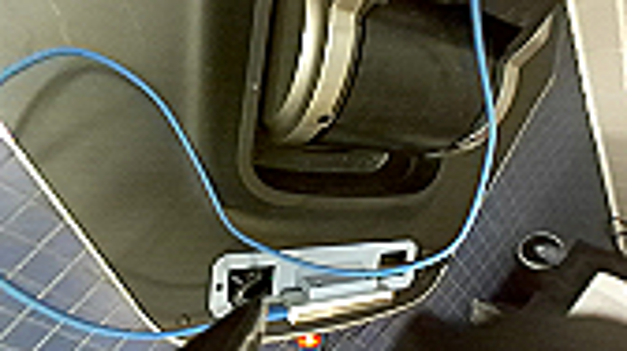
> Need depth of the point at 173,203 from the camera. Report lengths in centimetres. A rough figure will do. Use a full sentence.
In camera coordinates, the point at 173,203 has a depth of 25 centimetres.
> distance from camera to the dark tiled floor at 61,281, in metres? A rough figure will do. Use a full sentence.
Measured from the camera, the dark tiled floor at 61,281 is 0.54 metres away.
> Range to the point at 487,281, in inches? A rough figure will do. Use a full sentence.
Looking through the camera, the point at 487,281 is about 44 inches away.
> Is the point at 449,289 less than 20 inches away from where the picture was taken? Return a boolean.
False
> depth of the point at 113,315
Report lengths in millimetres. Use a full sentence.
The camera is separated from the point at 113,315 by 590 millimetres.
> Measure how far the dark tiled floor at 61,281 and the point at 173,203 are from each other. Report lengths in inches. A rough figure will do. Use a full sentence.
The point at 173,203 lies at a distance from the dark tiled floor at 61,281 of about 17 inches.
